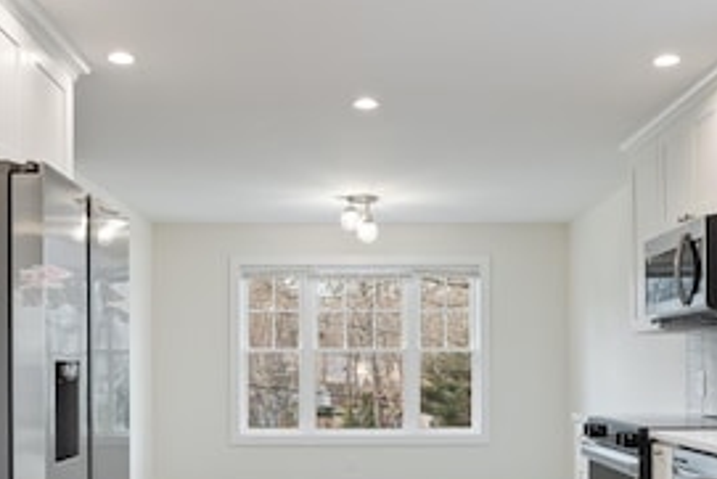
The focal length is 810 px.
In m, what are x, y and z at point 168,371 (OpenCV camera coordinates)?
(-1.66, 1.17, 6.99)

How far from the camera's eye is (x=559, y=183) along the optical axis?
18.9 ft

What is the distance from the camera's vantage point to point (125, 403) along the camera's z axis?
3.17 meters

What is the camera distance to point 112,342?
3.05m

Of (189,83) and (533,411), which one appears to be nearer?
(189,83)

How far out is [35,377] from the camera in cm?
241

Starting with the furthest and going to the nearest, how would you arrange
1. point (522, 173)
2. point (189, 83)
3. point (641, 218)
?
point (522, 173)
point (641, 218)
point (189, 83)

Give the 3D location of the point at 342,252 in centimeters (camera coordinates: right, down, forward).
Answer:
(-14, 15, 722)

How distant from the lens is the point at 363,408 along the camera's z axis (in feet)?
23.3

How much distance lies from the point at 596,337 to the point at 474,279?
4.42 feet

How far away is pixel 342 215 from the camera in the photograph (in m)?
6.49

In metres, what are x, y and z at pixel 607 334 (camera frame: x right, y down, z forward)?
(1.88, 0.74, 6.08)

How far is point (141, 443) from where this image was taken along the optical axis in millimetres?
6498

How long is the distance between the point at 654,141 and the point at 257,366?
158 inches

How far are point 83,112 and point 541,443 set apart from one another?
475cm

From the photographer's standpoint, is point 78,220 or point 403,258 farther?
point 403,258

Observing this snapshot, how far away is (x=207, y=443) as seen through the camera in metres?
6.91

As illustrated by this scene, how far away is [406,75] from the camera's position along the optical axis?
3.68 metres

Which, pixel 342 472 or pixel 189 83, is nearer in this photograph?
pixel 189 83

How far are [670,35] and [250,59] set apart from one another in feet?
5.47

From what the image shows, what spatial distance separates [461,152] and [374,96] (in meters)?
1.14

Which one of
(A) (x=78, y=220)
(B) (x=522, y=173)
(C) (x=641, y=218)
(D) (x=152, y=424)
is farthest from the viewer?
(D) (x=152, y=424)

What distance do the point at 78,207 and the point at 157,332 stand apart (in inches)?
173
